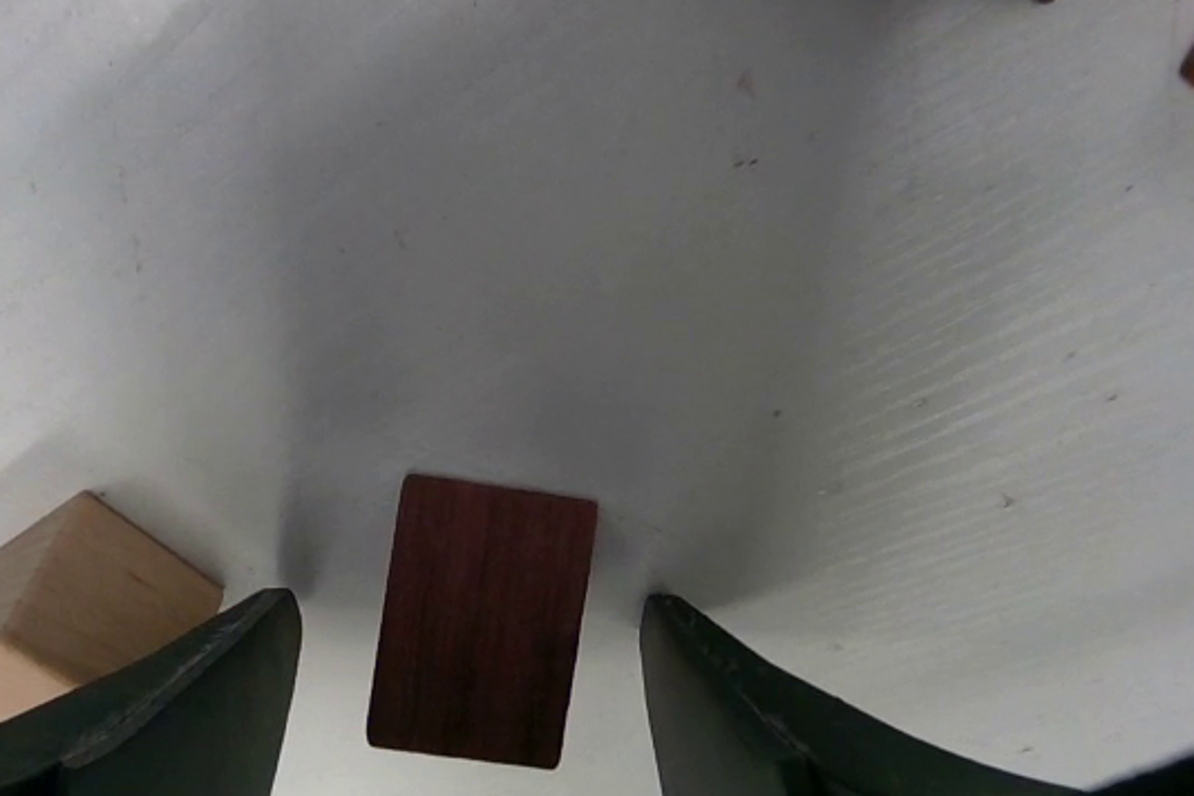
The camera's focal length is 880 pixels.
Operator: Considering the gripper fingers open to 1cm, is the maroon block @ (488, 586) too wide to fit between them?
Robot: Yes
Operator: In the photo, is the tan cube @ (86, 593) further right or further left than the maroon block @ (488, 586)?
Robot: Left
